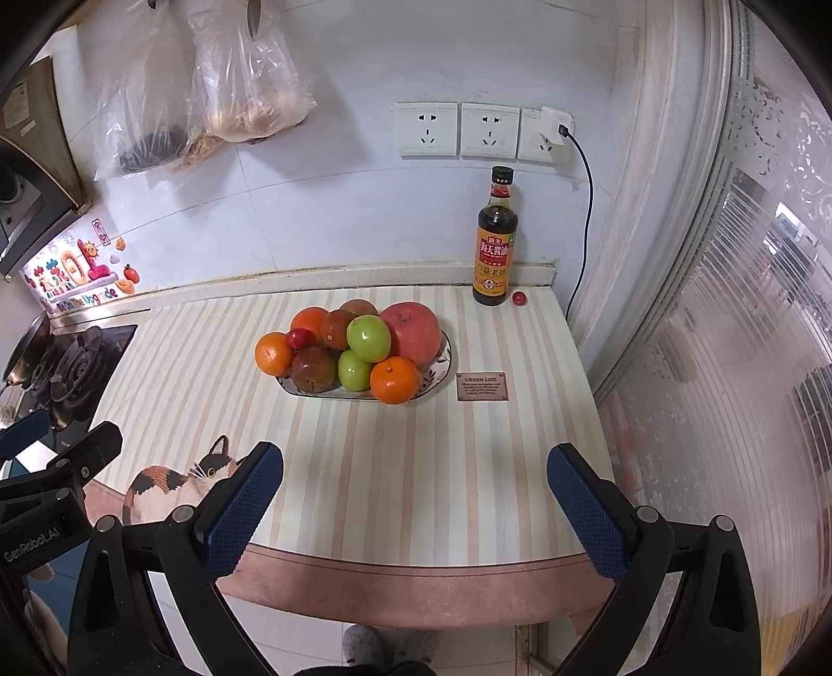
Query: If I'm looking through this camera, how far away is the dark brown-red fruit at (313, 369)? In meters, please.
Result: Around 0.417m.
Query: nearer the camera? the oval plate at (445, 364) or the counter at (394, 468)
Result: I'd say the counter.
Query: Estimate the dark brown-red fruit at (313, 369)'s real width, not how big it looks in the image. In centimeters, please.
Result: About 6.3cm, judging by the image.
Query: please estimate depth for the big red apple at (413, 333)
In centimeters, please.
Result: The camera is 42.7cm from the big red apple at (413, 333).
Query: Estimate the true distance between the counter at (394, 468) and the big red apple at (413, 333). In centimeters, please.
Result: The distance is about 17.8cm.
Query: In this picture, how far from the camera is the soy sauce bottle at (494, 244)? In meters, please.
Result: About 0.467m.
